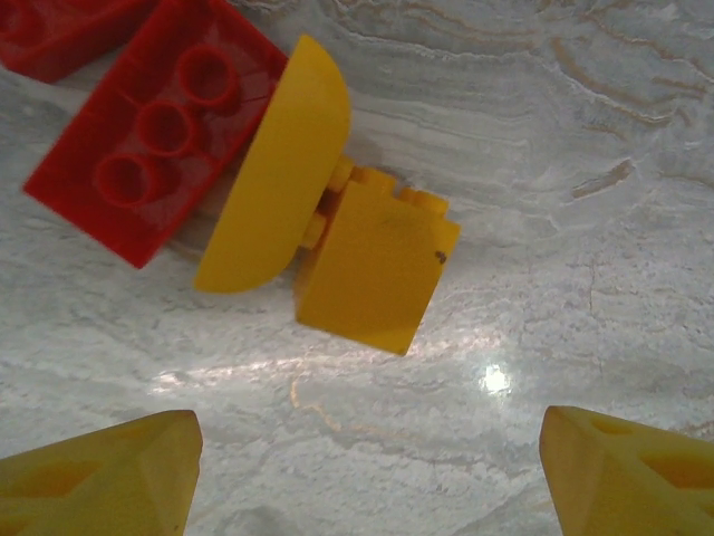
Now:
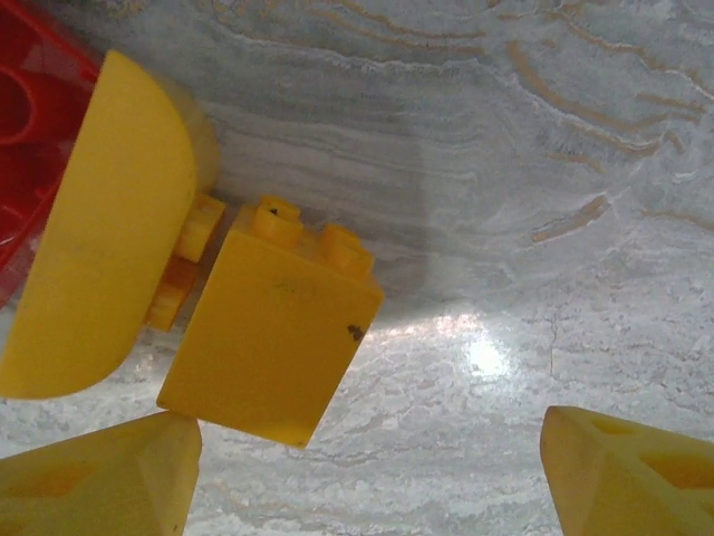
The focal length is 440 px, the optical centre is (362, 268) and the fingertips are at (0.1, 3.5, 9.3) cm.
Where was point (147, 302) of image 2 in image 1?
[307, 220]
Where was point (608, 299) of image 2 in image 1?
[635, 248]
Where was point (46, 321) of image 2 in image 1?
[237, 230]
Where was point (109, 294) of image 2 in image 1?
[283, 211]
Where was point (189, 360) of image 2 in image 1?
[322, 278]
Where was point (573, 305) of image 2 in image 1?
[607, 253]
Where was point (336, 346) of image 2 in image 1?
[427, 269]
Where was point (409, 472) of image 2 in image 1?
[474, 401]
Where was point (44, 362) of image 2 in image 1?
[231, 263]
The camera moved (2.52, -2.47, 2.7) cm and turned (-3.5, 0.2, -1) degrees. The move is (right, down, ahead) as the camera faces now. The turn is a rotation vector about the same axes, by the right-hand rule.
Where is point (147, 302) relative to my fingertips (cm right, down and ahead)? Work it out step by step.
Same point in image 1: (307, 220)
Lens distortion: small
With the camera's turn undone = (307, 220) rotated by (3.5, -0.2, 1) degrees = (306, 192)
Shift in x = 306 - 147 = 159 px
Pixels from centre = 306 - 362 = -56 px
Depth = (focal length × move right - pixels from centre × move ahead) / shift = (440 × 2.52 - (-56) × 2.7) / 159 = (1108.8 - (-151.2)) / 159 = 1260 / 159 = 7.9 cm
Right of the camera = (x - centre x) × depth / focal length = (147 - 362) × 7.9 / 440 = -3.9 cm
Down from the camera = (y - centre y) × depth / focal length = (302 - 268) × 7.9 / 440 = 0.6 cm
Offset = (right, down, depth) - fingertips = (-3.9, 0.6, 7.9) - (0.1, 3.5, 9.3) = (-4.0, -2.9, -1.4) cm
Between the fingers? no
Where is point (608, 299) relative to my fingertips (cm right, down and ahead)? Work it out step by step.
Same point in image 1: (635, 248)
Lens distortion: small
With the camera's turn undone = (635, 248) rotated by (3.5, -0.2, 1) degrees = (635, 226)
Shift in y = 226 - 299 = -73 px
Pixels from centre = 226 - 268 = -42 px
Depth = (focal length × move down - pixels from centre × move ahead) / shift = (440 × (-2.47) - (-42) × 2.7) / (-73) = (-1086.8 - (-113.4)) / (-73) = -973.4 / (-73) = 13.3 cm
Right of the camera = (x - centre x) × depth / focal length = (608 - 362) × 13.3 / 440 = 7.4 cm
Down from the camera = (y - centre y) × depth / focal length = (299 - 268) × 13.3 / 440 = 0.9 cm
Offset = (right, down, depth) - fingertips = (7.4, 0.9, 13.3) - (0.1, 3.5, 9.3) = (7.3, -2.6, 4.0) cm
Between the fingers? no
